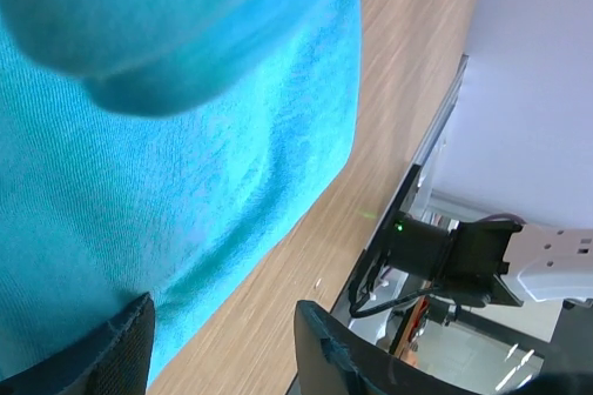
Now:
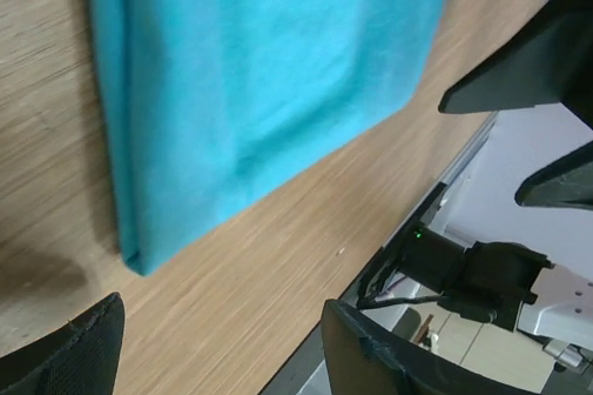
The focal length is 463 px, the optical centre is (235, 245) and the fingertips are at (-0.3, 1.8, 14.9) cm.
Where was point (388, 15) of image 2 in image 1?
[298, 102]
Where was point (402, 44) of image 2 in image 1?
[322, 121]
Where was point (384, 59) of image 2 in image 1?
[305, 145]
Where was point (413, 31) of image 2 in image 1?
[332, 103]
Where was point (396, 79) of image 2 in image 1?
[324, 157]
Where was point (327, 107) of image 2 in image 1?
[248, 222]
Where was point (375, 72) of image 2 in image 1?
[297, 163]
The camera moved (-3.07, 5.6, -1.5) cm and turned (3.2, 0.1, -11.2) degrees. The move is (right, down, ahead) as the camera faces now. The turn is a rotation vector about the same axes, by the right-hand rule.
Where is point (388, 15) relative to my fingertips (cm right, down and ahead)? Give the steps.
In image 1: (298, 102)
Lens distortion: small
Without the rotation = (298, 102) rotated by (-3.2, -0.1, 11.2) degrees = (320, 144)
Disparity in y = 144 - 15 = 129 px
Pixels from centre = 144 - 245 = -101 px
Depth = (focal length × move down - pixels from centre × move ahead) / disparity = (463 × 5.6 - (-101) × (-1.5)) / 129 = (2592.8 - 151.5) / 129 = 2441.3 / 129 = 18.9 cm
Right of the camera = (x - centre x) × depth / focal length = (388 - 235) × 18.9 / 463 = 6.2 cm
Down from the camera = (y - centre y) × depth / focal length = (15 - 245) × 18.9 / 463 = -9.4 cm
Offset = (right, down, depth) - fingertips = (6.2, -9.4, 18.9) - (-0.3, 1.8, 14.9) = (6.5, -11.2, 4.0) cm
Is that point where the fingertips would close? no
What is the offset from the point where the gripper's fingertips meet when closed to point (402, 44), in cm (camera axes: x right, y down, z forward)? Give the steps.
In image 1: (322, 121)
Lens distortion: small
Without the rotation = (322, 121) rotated by (-3.2, -0.1, 11.2) degrees = (340, 167)
Disparity in y = 167 - 44 = 123 px
Pixels from centre = 167 - 245 = -78 px
Depth = (focal length × move down - pixels from centre × move ahead) / disparity = (463 × 5.6 - (-78) × (-1.5)) / 123 = (2592.8 - 117) / 123 = 2475.8 / 123 = 20.1 cm
Right of the camera ≈ 7.3 cm
Down from the camera ≈ -8.9 cm
Offset = (right, down, depth) - fingertips = (7.3, -8.9, 20.1) - (-0.3, 1.8, 14.9) = (7.6, -10.7, 5.2) cm
Is that point where the fingertips would close? no
